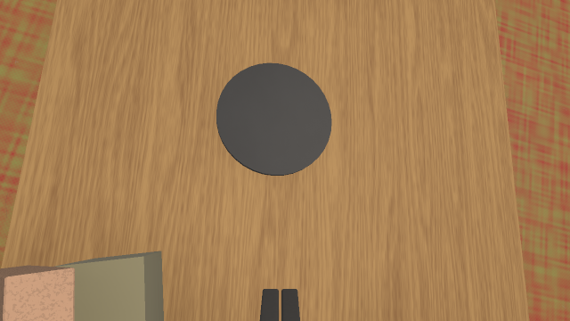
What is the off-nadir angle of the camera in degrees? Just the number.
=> 17
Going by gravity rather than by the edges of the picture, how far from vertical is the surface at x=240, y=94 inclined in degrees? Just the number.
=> 90
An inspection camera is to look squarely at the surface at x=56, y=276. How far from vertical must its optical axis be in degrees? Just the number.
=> 31
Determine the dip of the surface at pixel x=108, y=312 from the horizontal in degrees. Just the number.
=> 0
